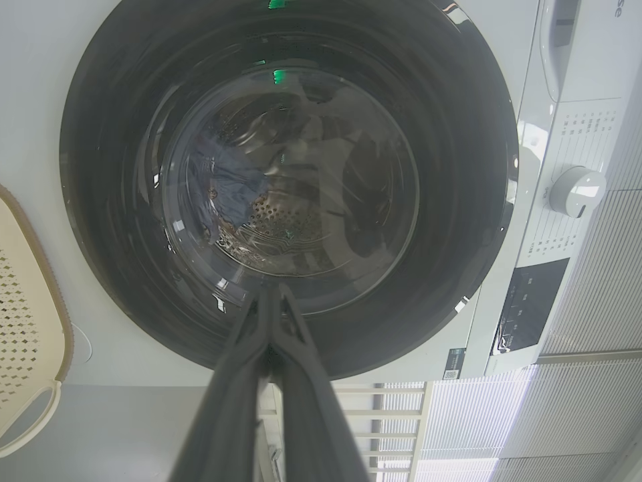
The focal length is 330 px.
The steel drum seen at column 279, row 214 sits 17.5in from the camera.
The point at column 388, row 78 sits 13.0in from the camera.
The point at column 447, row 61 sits 12.1in from the camera.
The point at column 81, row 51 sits 12.0in from the camera.
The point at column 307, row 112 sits 14.6in from the camera.
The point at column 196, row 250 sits 17.0in from the camera.
